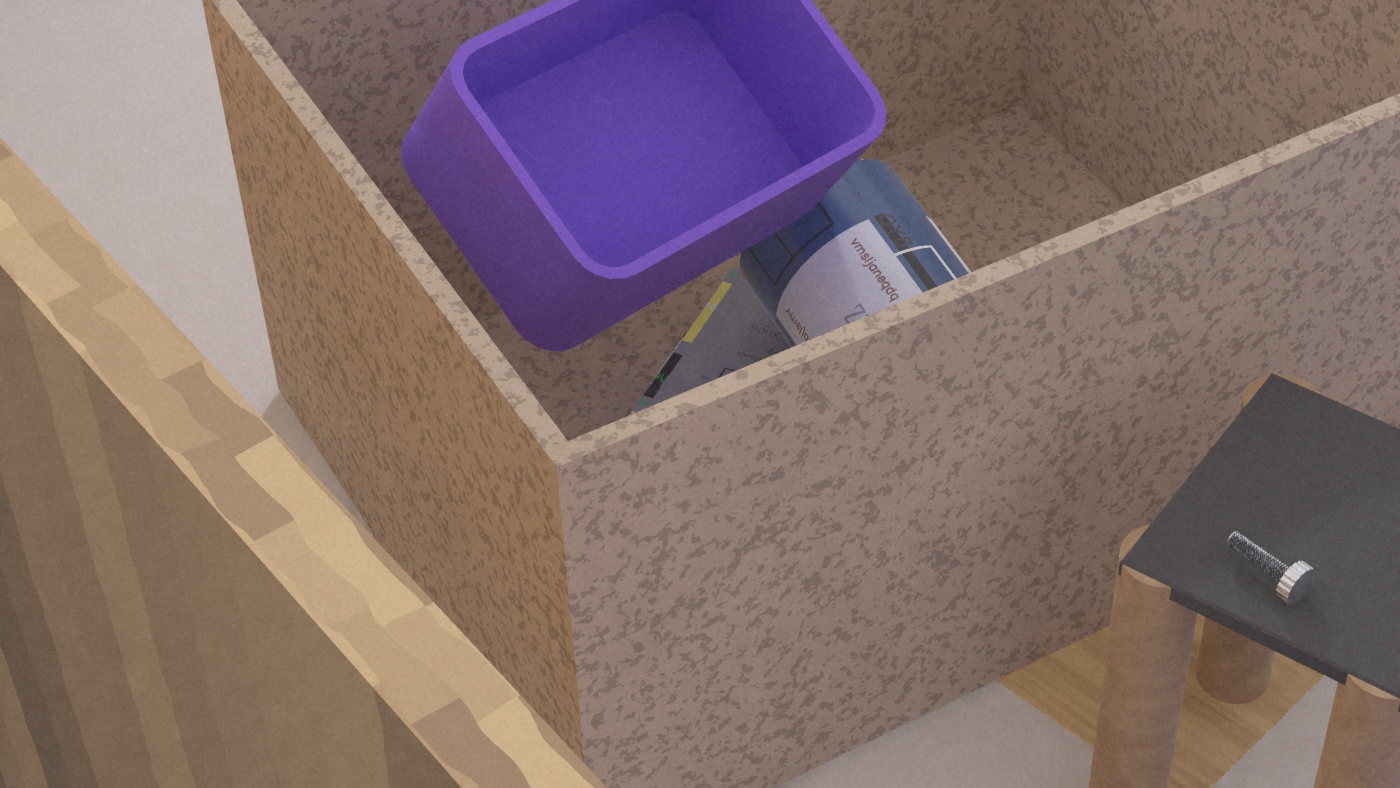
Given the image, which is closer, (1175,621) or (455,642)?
(455,642)

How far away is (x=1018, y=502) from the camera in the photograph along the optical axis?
959 millimetres

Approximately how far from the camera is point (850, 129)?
1026mm

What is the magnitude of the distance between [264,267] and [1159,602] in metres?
0.420

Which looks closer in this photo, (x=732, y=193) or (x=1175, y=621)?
(x=1175, y=621)

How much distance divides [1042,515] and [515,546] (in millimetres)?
207

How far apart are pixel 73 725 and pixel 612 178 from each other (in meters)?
0.362

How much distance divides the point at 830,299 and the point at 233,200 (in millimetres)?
350

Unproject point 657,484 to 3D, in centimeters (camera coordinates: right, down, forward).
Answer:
(-1.4, 2.9, 84.5)

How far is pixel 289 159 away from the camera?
977 mm

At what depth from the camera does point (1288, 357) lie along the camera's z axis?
0.991m

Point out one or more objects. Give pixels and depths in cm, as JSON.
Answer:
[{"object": "bolt", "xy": [1286, 576], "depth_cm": 84.5}]

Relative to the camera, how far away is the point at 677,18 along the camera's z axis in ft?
3.497

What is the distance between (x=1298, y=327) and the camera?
98.2 cm

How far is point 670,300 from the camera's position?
1.187 metres

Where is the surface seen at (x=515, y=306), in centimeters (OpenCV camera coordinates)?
(-6.9, -3.3, 97.5)

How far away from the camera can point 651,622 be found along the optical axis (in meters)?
0.890

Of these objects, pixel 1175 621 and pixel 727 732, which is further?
pixel 727 732
